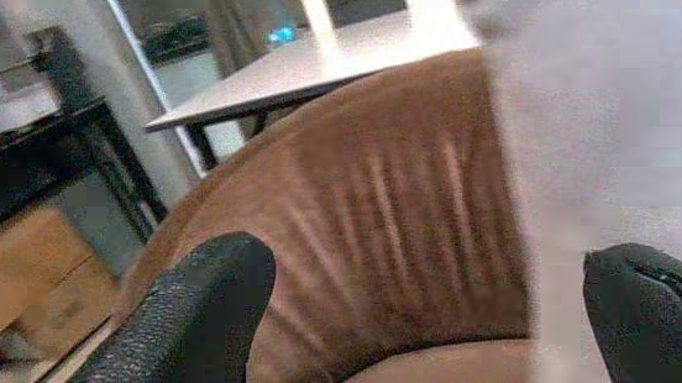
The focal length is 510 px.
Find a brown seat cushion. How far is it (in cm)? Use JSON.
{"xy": [373, 192], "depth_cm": 68.0}
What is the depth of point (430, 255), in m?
0.68
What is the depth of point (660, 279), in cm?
8.1
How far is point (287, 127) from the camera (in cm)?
72.0
